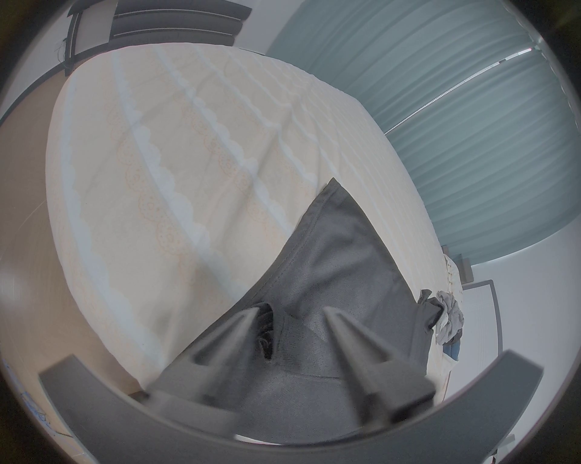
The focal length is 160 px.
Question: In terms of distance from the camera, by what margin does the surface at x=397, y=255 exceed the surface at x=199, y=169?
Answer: 18.5 cm

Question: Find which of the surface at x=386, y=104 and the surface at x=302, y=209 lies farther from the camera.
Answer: the surface at x=386, y=104

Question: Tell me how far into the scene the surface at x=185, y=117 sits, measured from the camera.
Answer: 12.3 cm

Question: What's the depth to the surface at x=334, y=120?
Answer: 35.4 cm

